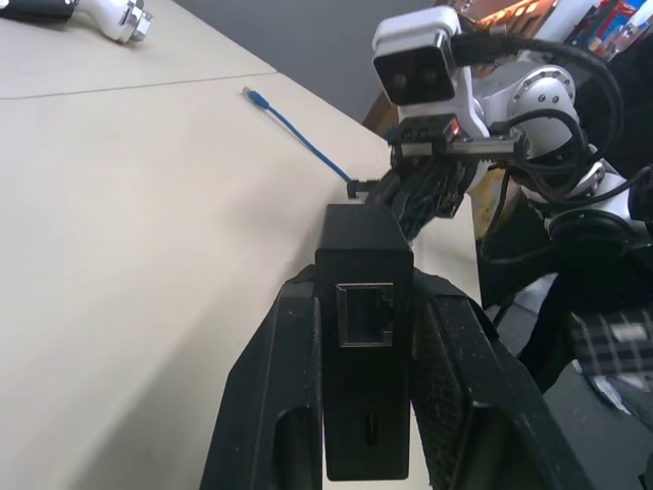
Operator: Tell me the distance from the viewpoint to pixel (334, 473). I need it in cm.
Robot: 9.2 centimeters
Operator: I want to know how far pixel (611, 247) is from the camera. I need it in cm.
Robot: 34.4 centimeters
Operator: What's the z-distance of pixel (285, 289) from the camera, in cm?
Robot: 8.5 centimeters
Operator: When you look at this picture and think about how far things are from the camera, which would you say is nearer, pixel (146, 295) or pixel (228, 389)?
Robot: pixel (228, 389)
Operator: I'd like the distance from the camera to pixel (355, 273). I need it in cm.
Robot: 8.1 centimeters
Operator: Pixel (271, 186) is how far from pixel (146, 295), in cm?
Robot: 17.3 centimeters
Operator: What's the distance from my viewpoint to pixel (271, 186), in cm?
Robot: 34.9 centimeters
